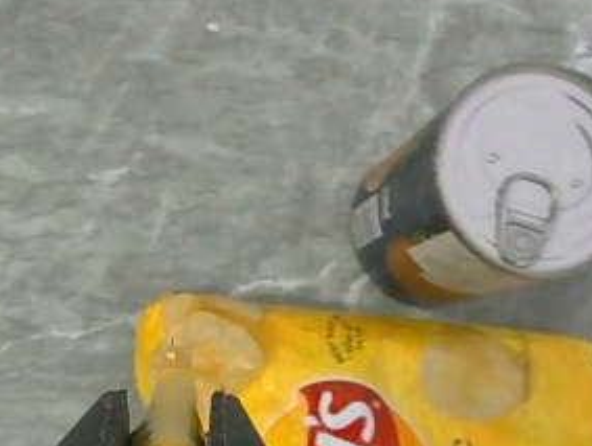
Operator: Based on this photo, what's the distance between the surface at column 214, row 57 and the surface at column 306, row 11?
A: 50 millimeters
B: 86 millimeters
Robot: A
Operator: Under 910 millimeters from the camera, the surface at column 530, row 3?
A: No
B: Yes
Robot: B
Operator: hey which is further back, the surface at column 469, row 172 or the surface at column 122, row 407
A: the surface at column 469, row 172
B: the surface at column 122, row 407
Robot: A
Operator: What distance is the surface at column 214, row 57 from the camera at?
A: 389 millimeters
B: 641 millimeters
Robot: A
Operator: Distance of the surface at column 325, row 17 from the lens?
A: 405 millimeters
B: 193 millimeters
C: 133 millimeters
D: 279 millimeters
Robot: A
